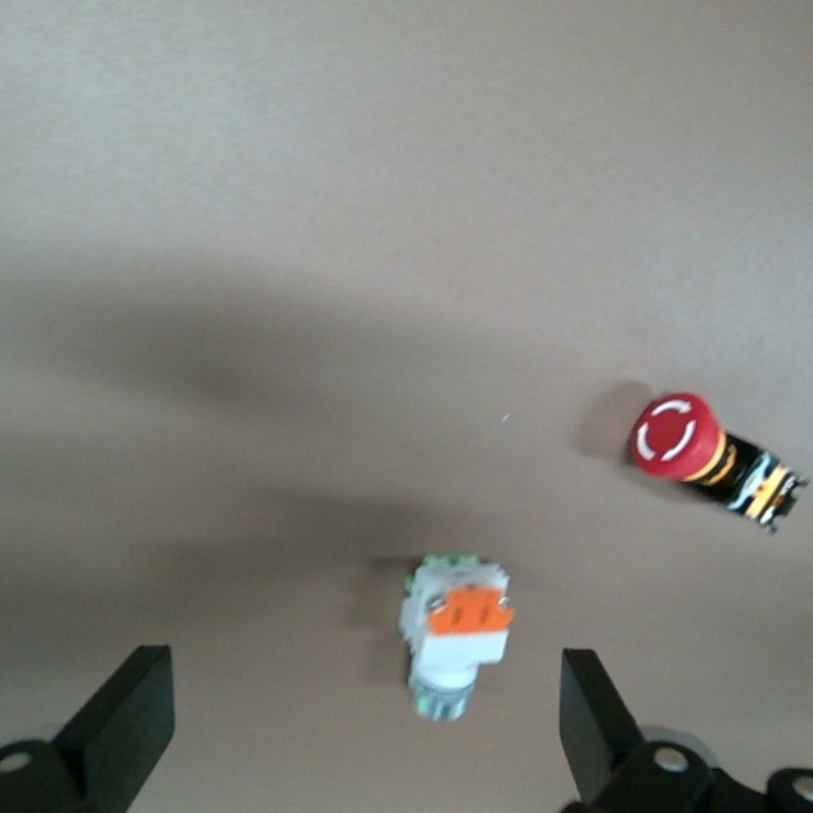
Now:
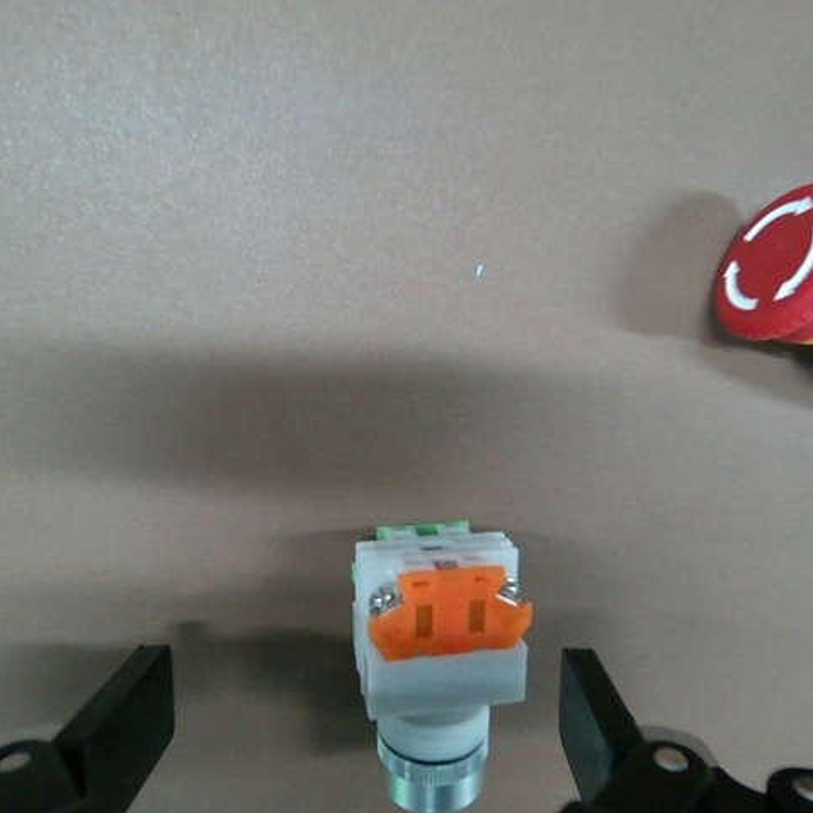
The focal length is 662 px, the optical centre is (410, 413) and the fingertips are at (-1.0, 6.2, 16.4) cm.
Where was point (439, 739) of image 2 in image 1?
[450, 679]
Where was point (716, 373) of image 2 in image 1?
[626, 481]
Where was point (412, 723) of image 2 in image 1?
[438, 670]
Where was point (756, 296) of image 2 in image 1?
[654, 450]
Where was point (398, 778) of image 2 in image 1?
[421, 698]
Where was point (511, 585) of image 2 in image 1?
[502, 598]
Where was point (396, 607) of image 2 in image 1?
[443, 608]
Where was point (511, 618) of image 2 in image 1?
[502, 616]
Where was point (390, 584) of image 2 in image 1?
[440, 594]
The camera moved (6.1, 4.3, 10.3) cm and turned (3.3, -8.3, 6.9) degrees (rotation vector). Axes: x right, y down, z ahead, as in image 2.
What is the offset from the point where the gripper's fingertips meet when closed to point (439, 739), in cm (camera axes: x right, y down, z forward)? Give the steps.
Same point in image 1: (450, 679)
Lens distortion: small
Without the rotation = (450, 679) rotated by (-3.3, 8.3, -6.9) degrees = (586, 718)
Parallax in x = 586 - 439 = 147 px
Pixels from centre = 586 - 410 = 176 px
Depth = (focal length × move right - pixels from centre × move ahead) / parallax = (662 × 6.1 - 176 × 10.3) / 147 = (4038.2 - 1812.8) / 147 = 2225.4 / 147 = 15.1 cm
Right of the camera = (x - centre x) × depth / focal length = (439 - 410) × 15.1 / 662 = 0.7 cm
Down from the camera = (y - centre y) × depth / focal length = (739 - 413) × 15.1 / 662 = 7.4 cm
From the fingertips = (right, down, depth) - fingertips = (0.7, 7.4, 15.1) - (-1.0, 6.2, 16.4) = (1.7, 1.2, -1.3) cm
Between the fingers? maybe
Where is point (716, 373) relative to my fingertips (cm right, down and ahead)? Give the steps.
Same point in image 1: (626, 481)
Lens distortion: small
Without the rotation = (626, 481) rotated by (-3.3, 8.3, -6.9) degrees = (750, 491)
Parallax in y = 491 - 373 = 118 px
Pixels from centre = 491 - 413 = 78 px
Depth = (focal length × move down - pixels from centre × move ahead) / parallax = (662 × 4.3 - 78 × 10.3) / 118 = (2846.6 - 803.4) / 118 = 2043.2 / 118 = 17.3 cm
Right of the camera = (x - centre x) × depth / focal length = (716 - 410) × 17.3 / 662 = 8.0 cm
Down from the camera = (y - centre y) × depth / focal length = (373 - 413) × 17.3 / 662 = -1.0 cm
From the fingertips = (right, down, depth) - fingertips = (8.0, -1.0, 17.3) - (-1.0, 6.2, 16.4) = (9.0, -7.2, 0.9) cm
Between the fingers? no
